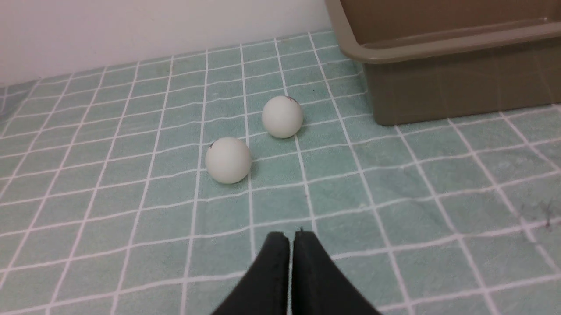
Query: Estimate how far from the lens the spot at 497,124 is.
Result: 0.357 m
Query: Distance of the spot at 545,106 from the lens?
Result: 0.366 m
Query: Which is the more distant of the spot at 511,106 and the spot at 346,70?
Result: the spot at 346,70
